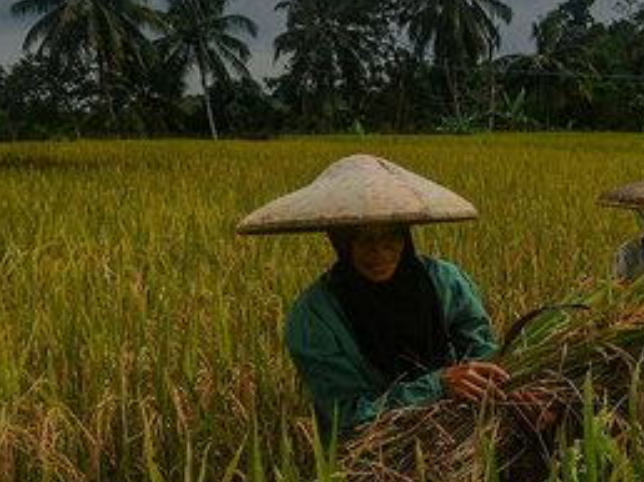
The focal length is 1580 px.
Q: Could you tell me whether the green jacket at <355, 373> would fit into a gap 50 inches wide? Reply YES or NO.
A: YES
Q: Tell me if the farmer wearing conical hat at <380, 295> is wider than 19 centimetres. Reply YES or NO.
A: YES
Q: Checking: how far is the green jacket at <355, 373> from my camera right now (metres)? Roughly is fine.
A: Its depth is about 3.98 metres.
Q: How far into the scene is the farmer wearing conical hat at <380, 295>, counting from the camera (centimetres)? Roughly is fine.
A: Looks like 404 centimetres.
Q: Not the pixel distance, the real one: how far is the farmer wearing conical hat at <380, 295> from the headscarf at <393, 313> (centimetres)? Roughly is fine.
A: Roughly 5 centimetres in a straight line.
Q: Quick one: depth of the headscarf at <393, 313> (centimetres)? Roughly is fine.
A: That's 404 centimetres.
